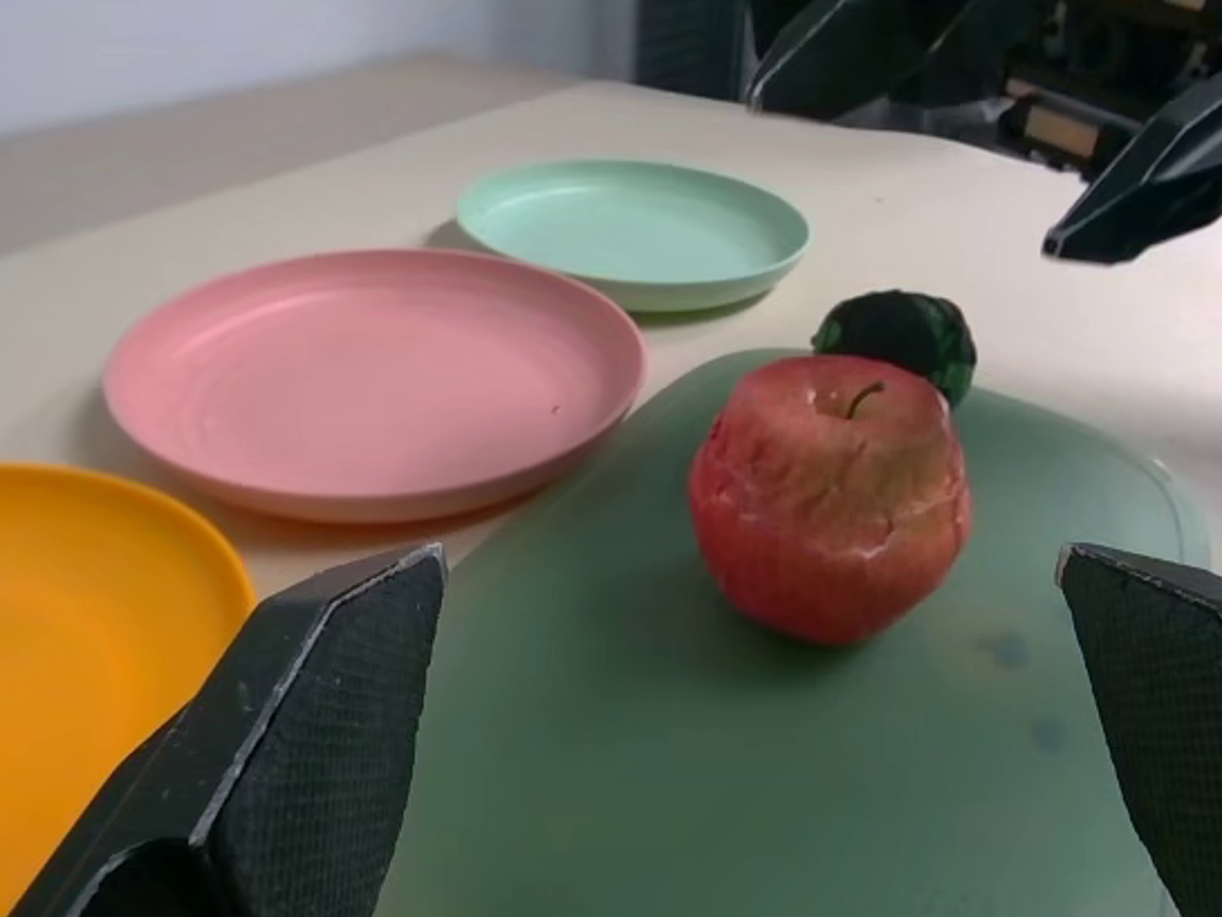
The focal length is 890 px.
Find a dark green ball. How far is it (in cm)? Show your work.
Location: (920, 332)
Edges: (835, 308), (973, 362)
Size in the image = √((973 - 835)² + (362 - 308)²) = 148 px
Actual size ≈ 5.3 cm
Distance from the camera = focal length · actual size / size in the image = 890 · 5.3 / 148 = 31.9 cm
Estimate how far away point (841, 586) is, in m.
0.219
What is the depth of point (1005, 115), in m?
0.223
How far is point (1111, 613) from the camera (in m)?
0.090
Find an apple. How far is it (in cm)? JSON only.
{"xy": [830, 471], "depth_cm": 21.3}
